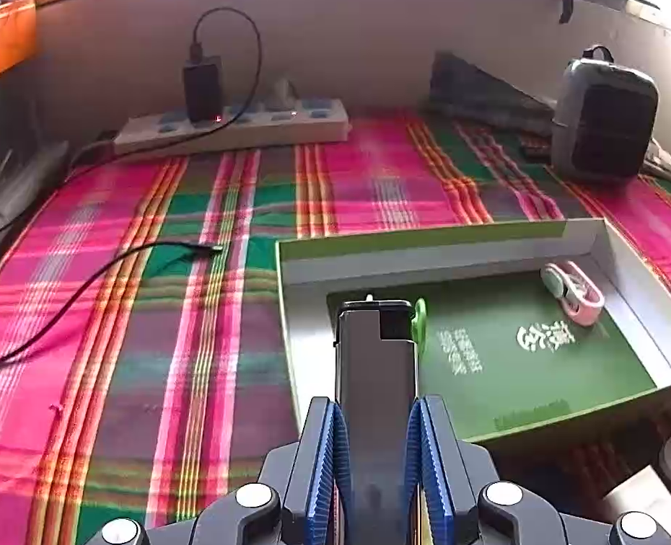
Question: Give the depth of the surface at (611, 313) relative to the camera. Reply in plain English.
Answer: In camera coordinates, the surface at (611, 313) has a depth of 10.3 inches.

Question: Measure the straight-line distance from the surface at (99, 383) to the surface at (489, 169). Reply in plain English.
Answer: The actual distance between the surface at (99, 383) and the surface at (489, 169) is close to 15.6 inches.

Question: If I'm looking through this camera, how far away is the surface at (99, 383)? Reply in plain English.
Answer: The surface at (99, 383) appears at a camera distance of 8.8 inches.

Question: Depth estimate for the surface at (489, 169), please. Reply in plain English.
Answer: Seen from the camera, the surface at (489, 169) lies at a depth of 16.9 inches.

Question: How much distance separates the camera from the surface at (358, 112)? Reply in plain English.
Answer: The distance from the camera to the surface at (358, 112) is 21.1 inches.

Question: Depth of the surface at (262, 294) from the viewer? Reply in plain English.
Answer: From the lens, the surface at (262, 294) is about 10.9 inches away.

Question: Determine whether the surface at (366, 351) or the surface at (457, 356) is closer to the camera. Reply in plain English.
Answer: In the depth comparison of the surface at (366, 351) and the surface at (457, 356), the closer one is the surface at (366, 351).

Question: dist the surface at (262, 294) to the surface at (457, 356)? Reply in plain English.
Answer: In the real scene, the surface at (262, 294) and the surface at (457, 356) are separated by 4.9 inches, point to point.

